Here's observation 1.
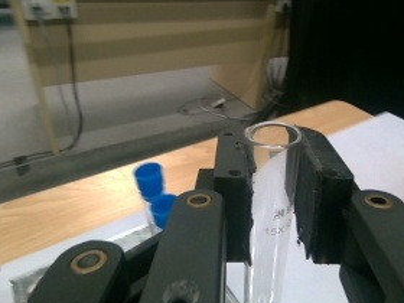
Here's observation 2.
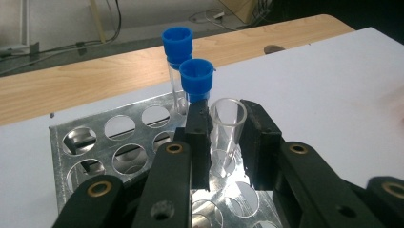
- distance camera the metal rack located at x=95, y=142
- Approximately 12 cm
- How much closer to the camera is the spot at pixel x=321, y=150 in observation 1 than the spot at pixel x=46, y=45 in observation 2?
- 123 cm
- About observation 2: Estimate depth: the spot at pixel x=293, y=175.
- Approximately 6 cm
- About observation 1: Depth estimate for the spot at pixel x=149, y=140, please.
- Approximately 166 cm
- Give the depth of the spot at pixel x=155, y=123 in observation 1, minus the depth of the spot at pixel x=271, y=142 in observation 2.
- 173 cm
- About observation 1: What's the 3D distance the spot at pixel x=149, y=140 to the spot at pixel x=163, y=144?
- Approximately 9 cm
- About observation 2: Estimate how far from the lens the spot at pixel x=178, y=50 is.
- Approximately 10 cm
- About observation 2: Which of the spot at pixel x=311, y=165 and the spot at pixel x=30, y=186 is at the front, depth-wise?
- The spot at pixel x=311, y=165
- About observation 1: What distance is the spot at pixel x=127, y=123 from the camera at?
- Approximately 180 cm
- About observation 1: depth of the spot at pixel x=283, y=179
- Approximately 9 cm
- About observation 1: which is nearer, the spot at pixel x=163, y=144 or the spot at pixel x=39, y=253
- The spot at pixel x=39, y=253
